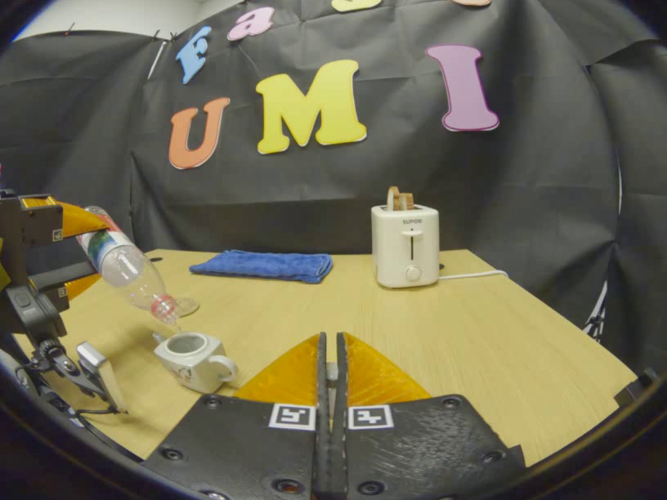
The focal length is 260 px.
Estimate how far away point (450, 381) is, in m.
0.189
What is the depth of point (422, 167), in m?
0.624
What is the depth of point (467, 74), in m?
0.505
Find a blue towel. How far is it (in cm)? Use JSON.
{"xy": [291, 267], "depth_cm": 57.7}
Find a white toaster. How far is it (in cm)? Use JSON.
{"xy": [404, 230], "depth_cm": 44.6}
